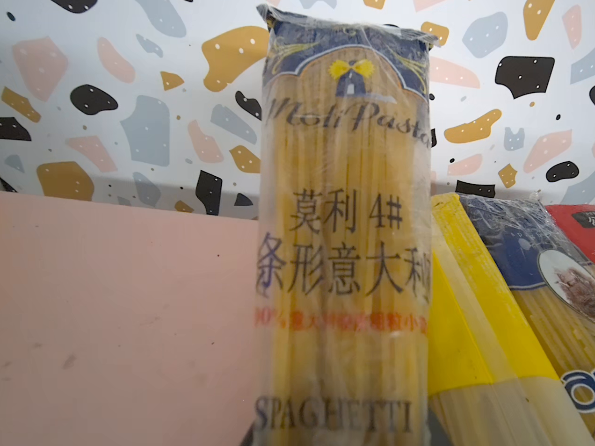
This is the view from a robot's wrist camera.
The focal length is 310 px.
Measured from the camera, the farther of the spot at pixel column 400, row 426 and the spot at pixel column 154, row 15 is the spot at pixel column 154, row 15.
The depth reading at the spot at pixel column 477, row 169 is 33.1 cm.
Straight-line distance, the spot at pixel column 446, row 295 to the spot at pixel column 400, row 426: 10.5 cm.
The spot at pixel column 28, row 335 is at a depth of 16.9 cm.
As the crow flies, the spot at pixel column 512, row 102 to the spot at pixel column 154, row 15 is 33.2 cm.
